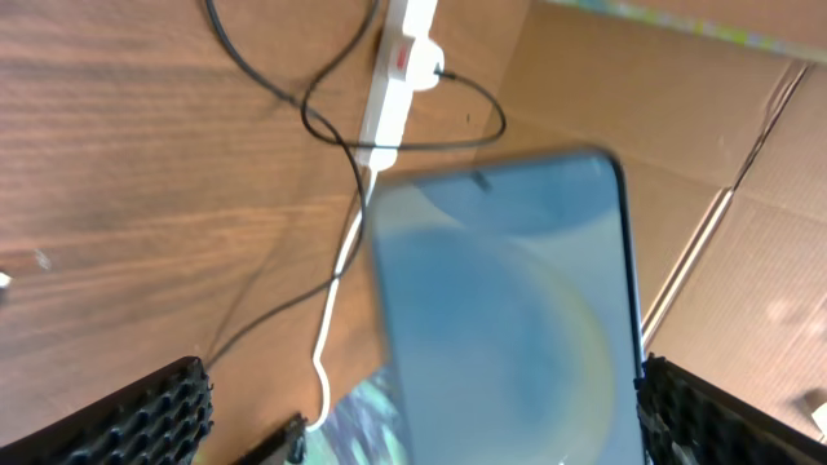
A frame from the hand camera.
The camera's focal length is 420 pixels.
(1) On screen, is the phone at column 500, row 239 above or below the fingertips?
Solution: Above
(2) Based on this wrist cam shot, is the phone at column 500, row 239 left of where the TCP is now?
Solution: No
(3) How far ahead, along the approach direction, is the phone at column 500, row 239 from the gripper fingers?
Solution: Roughly 3.8 centimetres
